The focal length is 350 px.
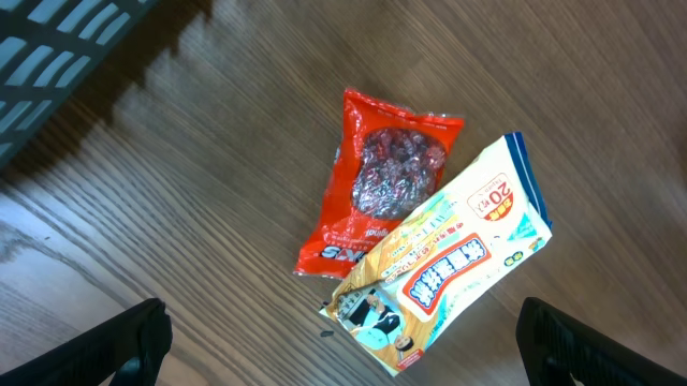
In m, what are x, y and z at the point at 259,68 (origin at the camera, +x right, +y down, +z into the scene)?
(-0.068, -0.101, 0.278)

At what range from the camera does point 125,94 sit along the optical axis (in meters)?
0.26

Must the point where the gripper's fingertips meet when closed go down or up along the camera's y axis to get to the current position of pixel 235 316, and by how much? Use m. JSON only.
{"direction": "down", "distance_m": 0.078}

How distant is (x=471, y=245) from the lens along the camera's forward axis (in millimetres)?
296

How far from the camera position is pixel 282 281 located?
31.5 cm

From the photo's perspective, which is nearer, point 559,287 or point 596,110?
point 596,110

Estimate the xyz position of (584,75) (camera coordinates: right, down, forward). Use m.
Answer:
(0.230, -0.114, 0.331)

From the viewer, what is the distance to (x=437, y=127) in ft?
0.94

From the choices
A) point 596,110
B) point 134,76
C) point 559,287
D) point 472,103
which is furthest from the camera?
point 559,287

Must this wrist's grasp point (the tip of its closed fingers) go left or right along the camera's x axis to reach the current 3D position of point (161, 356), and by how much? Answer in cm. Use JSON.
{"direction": "left", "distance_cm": 4.9}

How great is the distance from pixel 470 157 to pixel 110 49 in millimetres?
299

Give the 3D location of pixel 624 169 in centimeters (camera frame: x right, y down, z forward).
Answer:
(29.2, -2.5, 36.0)

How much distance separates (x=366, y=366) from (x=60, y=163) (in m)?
0.32

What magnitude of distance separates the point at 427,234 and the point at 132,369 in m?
0.23

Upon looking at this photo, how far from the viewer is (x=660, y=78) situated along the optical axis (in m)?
0.35

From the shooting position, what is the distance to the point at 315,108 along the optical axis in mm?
292

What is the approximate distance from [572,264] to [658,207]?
116mm

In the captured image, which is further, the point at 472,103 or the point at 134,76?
the point at 472,103

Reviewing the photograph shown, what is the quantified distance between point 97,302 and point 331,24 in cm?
30.3

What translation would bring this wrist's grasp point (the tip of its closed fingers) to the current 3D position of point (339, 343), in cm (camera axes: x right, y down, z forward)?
(-0.4, 11.2, 24.3)

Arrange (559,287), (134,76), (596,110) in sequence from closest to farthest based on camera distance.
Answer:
(134,76) < (596,110) < (559,287)

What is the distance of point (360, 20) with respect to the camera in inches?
11.25

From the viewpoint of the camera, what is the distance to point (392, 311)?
0.29 meters

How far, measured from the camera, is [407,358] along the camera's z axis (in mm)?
320

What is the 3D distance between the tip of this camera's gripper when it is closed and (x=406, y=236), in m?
0.19

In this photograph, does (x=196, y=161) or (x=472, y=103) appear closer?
(x=196, y=161)

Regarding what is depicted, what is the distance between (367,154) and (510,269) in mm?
180
